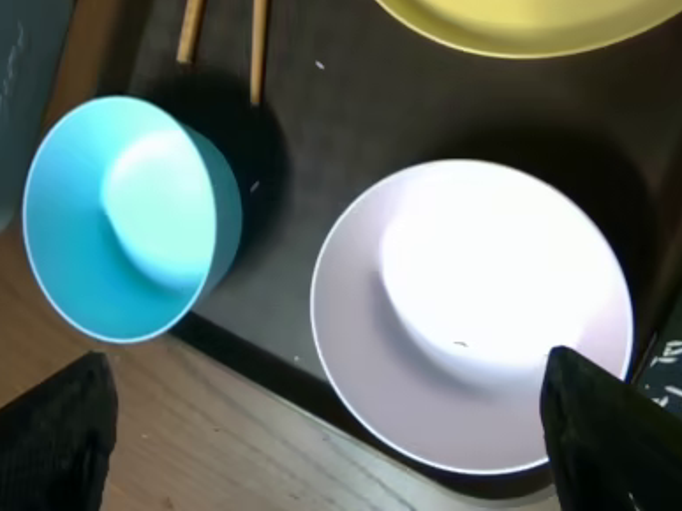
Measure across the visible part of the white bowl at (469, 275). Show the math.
Actual span ≈ 11.9 cm
Edge pixels: (364, 425), (567, 200)
Apparent span = √((567 − 364)² + (425 − 200)²) = 303 px
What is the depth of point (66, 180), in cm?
30.8
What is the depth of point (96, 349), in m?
0.346
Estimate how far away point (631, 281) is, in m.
0.234
